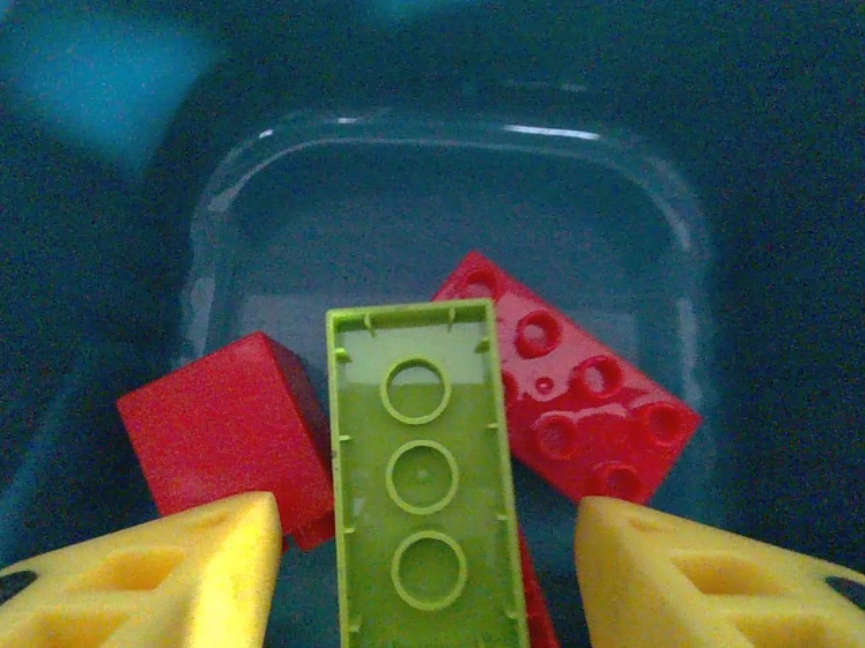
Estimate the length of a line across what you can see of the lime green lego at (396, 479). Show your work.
True size ≈ 3.0 cm
Edges: (335, 484), (510, 472)
Size in the image = √((510 - 335)² + (484 - 472)²) = 175 px
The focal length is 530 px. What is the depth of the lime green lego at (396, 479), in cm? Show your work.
Depth = focal length × true size / size in the image = 530 × 3.0 / 175 = 9.1 cm
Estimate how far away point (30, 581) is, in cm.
6.2
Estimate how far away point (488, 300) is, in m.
0.099
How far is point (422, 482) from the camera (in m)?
0.093
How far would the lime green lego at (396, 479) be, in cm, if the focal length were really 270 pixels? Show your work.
Depth = focal length × true size / size in the image = 270 × 3.0 / 175 = 4.6 cm
